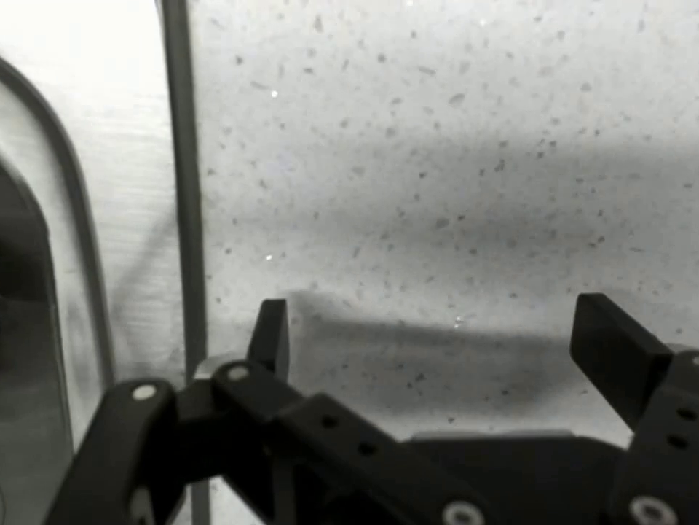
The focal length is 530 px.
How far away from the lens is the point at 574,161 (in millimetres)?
162

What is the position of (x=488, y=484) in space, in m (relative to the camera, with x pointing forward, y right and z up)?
(0.085, 0.022, -0.035)

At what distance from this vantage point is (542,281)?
175mm

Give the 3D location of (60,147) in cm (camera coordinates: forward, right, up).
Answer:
(15.2, -8.4, 3.3)

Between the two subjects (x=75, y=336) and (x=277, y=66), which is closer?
(x=277, y=66)

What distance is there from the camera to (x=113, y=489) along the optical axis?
80mm

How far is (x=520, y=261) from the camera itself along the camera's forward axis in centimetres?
17.2

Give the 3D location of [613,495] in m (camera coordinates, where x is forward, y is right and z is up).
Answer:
(0.073, 0.035, -0.031)

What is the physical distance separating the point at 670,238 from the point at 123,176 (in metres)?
0.170

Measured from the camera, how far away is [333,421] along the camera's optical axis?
92mm

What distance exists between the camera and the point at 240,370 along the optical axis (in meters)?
0.113

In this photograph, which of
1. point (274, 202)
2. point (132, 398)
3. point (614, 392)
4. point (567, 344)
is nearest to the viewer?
point (132, 398)

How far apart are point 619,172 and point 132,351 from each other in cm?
16.5

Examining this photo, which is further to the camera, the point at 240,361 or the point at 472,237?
the point at 472,237

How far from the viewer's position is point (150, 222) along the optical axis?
0.525 feet

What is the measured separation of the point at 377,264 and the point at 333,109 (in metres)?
0.050

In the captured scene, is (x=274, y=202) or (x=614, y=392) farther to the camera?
(x=274, y=202)

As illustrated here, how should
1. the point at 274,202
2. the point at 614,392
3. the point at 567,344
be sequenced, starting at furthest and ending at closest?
the point at 567,344, the point at 274,202, the point at 614,392

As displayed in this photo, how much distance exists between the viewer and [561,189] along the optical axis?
0.540 ft

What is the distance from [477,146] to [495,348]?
69mm

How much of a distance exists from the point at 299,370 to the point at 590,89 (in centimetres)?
12.6

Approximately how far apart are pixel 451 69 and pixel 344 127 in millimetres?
34

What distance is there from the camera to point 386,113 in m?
0.154
